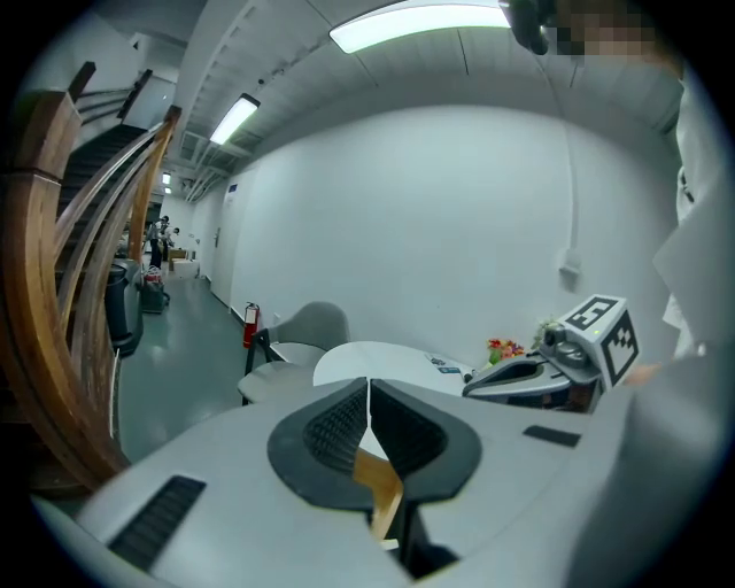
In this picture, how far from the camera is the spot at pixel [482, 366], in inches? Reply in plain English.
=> In camera coordinates, the spot at pixel [482, 366] has a depth of 26.1 inches.
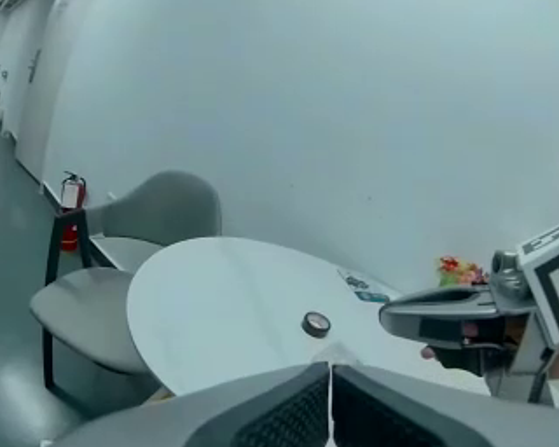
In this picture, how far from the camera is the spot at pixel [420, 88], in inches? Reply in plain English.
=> In camera coordinates, the spot at pixel [420, 88] has a depth of 25.0 inches.
